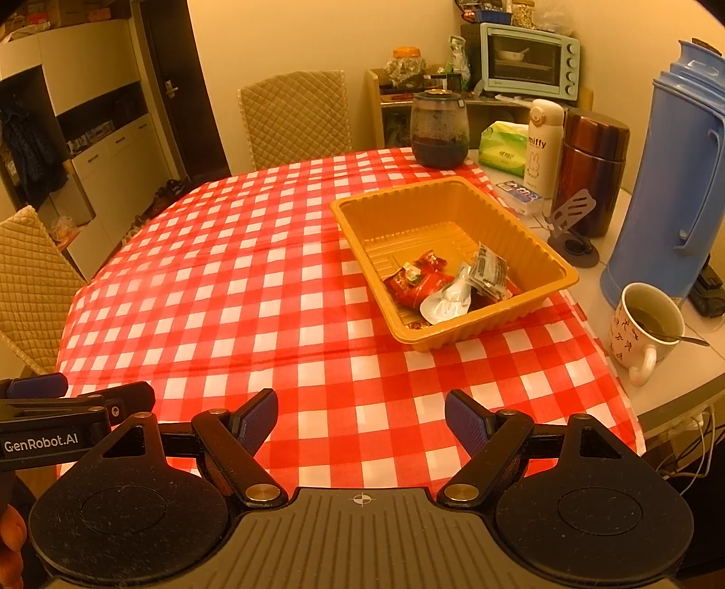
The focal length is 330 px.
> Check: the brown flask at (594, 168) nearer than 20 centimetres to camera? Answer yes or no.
No
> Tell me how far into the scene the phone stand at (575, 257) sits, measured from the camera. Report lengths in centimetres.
42
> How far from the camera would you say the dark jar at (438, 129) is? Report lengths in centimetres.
59
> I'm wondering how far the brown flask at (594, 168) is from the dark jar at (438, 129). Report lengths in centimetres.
32
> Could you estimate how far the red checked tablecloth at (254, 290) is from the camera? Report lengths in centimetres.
44
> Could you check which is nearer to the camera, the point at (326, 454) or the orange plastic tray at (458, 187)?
point at (326, 454)
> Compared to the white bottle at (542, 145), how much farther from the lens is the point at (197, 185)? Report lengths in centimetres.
232
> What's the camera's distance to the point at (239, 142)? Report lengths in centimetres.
140
